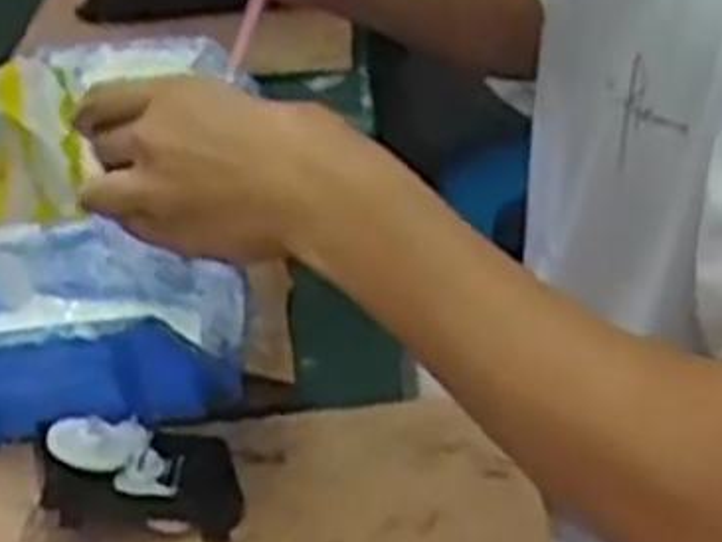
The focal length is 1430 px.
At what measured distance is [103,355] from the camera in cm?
79.2

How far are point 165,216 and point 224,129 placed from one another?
2.19 inches

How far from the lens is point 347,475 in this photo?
2.534ft

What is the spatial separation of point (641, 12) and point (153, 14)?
960 mm

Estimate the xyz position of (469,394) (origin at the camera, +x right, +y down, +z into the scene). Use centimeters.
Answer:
(4.4, 5.0, 58.8)

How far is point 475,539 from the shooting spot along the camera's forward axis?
0.72m

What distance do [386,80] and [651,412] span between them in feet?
3.11

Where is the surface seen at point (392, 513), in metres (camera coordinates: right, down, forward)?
(0.016, 0.124, 0.734)

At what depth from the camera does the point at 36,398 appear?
0.81 metres

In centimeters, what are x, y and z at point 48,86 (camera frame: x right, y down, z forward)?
(-23.2, -13.8, 104.9)

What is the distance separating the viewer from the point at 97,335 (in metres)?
0.78

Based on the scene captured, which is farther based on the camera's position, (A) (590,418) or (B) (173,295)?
(B) (173,295)

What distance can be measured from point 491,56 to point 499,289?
63.3cm

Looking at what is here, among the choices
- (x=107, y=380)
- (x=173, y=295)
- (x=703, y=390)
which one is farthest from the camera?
(x=173, y=295)

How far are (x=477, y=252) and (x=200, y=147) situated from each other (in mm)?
139

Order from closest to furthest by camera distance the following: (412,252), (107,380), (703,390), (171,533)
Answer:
(703,390) < (412,252) < (171,533) < (107,380)

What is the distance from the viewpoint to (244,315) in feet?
2.85

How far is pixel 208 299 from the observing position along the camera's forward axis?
0.89 metres

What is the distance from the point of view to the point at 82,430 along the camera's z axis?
734mm

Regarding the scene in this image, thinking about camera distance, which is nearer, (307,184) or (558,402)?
(558,402)

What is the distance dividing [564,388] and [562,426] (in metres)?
0.01

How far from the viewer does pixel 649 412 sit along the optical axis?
535 millimetres
